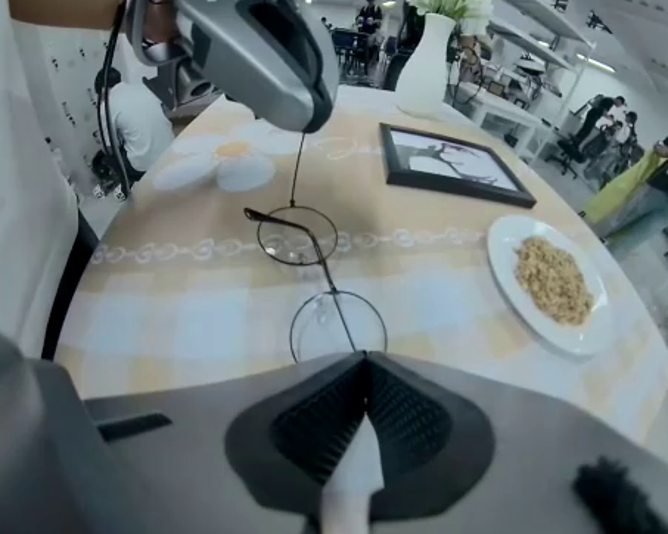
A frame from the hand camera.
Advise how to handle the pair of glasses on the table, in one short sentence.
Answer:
Grip the glasses gently by the frame, avoiding the lenses and not bending the thin arms.
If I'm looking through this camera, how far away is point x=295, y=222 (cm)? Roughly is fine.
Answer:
18
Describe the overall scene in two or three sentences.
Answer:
A robot's wrist camera looks over a table covered with a yellow and white patterned tablecloth, with a pair of thin-framed glasses, a plate of food, a framed picture and a white vase on it. Another robot arm reaches in from the top left. Behind the table is a bright indoor workspace with people, shelves and equipment.
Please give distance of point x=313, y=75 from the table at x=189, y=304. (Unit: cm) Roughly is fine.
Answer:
15
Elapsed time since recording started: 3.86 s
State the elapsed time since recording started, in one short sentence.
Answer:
The elapsed time is 3.86 s.
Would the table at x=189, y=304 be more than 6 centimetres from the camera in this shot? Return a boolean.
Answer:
True
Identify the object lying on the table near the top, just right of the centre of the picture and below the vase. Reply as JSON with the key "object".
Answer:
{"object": "picture in a black frame"}
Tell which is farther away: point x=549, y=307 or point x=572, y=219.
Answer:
point x=572, y=219
